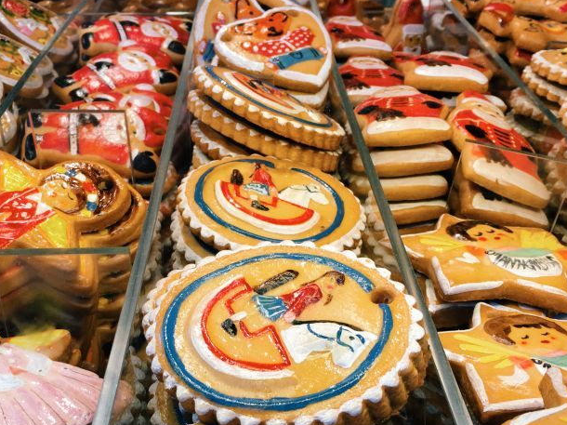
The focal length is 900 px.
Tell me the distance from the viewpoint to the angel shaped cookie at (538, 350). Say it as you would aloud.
Three hundred forty-four millimetres

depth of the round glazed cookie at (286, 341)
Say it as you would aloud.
Three hundred six millimetres

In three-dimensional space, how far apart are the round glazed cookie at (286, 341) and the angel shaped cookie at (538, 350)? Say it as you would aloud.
One hundred five millimetres

